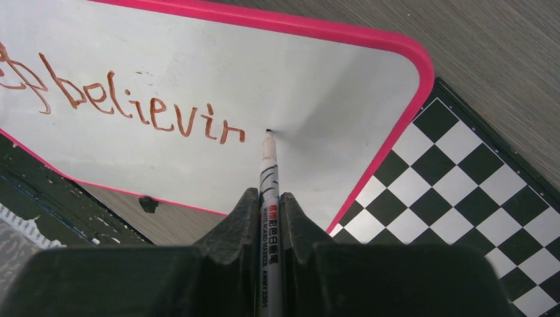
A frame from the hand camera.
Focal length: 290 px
Prompt: Give the depth of the marker located at (267, 158) relative to the camera.
(A) 34 mm (B) 74 mm (C) 159 mm (D) 345 mm
Response: C

Prompt: Give the depth of the whiteboard located at (317, 79) relative to the camera.
(A) 140 mm (B) 67 mm (C) 289 mm (D) 32 mm
Response: A

Prompt: Give the depth of the spot at pixel (165, 48) relative to the camera.
(A) 143 mm (B) 49 mm (C) 84 mm (D) 245 mm
Response: A

Prompt: Give the depth of the spot at pixel (15, 254) relative to the camera.
(A) 117 mm (B) 448 mm (C) 60 mm (D) 229 mm
Response: B

Prompt: Give the depth of the spot at pixel (521, 251) relative to the camera.
(A) 161 mm (B) 334 mm
Response: B

Prompt: Give the depth of the spot at pixel (200, 94) relative to the camera.
(A) 43 mm (B) 85 mm (C) 168 mm (D) 22 mm
Response: C

